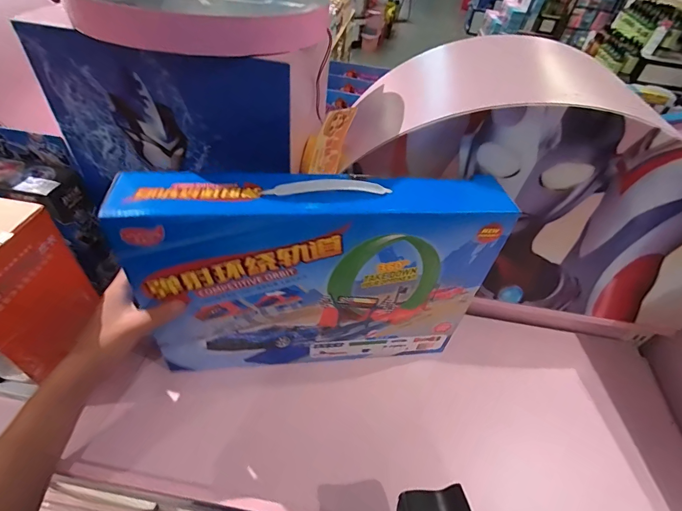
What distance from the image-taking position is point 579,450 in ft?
1.613

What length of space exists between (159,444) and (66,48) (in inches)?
18.10

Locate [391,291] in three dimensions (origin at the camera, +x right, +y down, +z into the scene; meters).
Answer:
(0.060, 0.043, 0.445)

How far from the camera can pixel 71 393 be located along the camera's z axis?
38.0cm

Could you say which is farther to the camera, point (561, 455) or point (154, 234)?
point (561, 455)

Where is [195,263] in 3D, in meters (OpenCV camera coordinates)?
(-0.144, 0.008, 0.366)

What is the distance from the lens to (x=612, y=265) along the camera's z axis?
49.4 cm

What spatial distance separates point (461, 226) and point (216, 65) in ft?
1.005

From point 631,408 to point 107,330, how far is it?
738 mm

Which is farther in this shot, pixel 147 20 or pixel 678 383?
pixel 678 383

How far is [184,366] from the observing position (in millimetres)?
503

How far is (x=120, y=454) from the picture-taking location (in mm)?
442

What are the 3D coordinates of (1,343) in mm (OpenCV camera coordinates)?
(-343, 89, 373)

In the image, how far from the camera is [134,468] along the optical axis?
0.423 metres

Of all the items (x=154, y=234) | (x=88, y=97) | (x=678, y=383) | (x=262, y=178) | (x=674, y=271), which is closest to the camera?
(x=154, y=234)

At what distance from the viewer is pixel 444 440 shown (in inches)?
19.74

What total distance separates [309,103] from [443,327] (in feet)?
1.195

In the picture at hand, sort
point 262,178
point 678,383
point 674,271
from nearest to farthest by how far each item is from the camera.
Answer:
point 262,178, point 674,271, point 678,383

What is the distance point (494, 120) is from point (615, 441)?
45.7 cm

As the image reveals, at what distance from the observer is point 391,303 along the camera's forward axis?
0.459m

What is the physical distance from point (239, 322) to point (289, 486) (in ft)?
0.653

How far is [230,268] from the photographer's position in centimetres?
37.9
